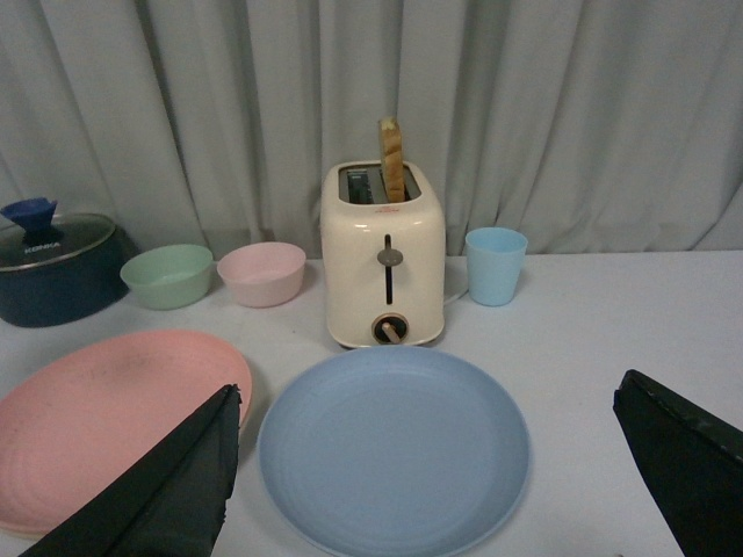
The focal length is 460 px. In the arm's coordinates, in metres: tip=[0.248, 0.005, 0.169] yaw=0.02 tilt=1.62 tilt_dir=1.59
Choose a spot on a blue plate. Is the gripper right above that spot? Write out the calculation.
Blue plate: pixel (395, 446)
Going straight down, the gripper lands: below the picture
Offset right in the picture ≈ 0.003 m
Offset up in the picture ≈ 0.209 m
Picture right, in the arm's axes = (cos(yaw), sin(yaw)) = (cos(0.02), sin(0.02)) = (1.000, 0.020)
Picture up, in the arm's axes = (-sin(yaw), cos(yaw)) = (-0.020, 1.000)
Move = offset right × picture right + offset up × picture up = 0.003 × (1.000, 0.020) + 0.209 × (-0.020, 1.000) = (-0.001, 0.209) m
Target = tip + move = (0.248, 0.005) + (-0.001, 0.209) = (0.247, 0.214) m
Distance to move = √((-0.001)² + 0.209²) = 0.209 m
Lined up (within 0.02 m)? 0.209 ≥ 0.02, so no
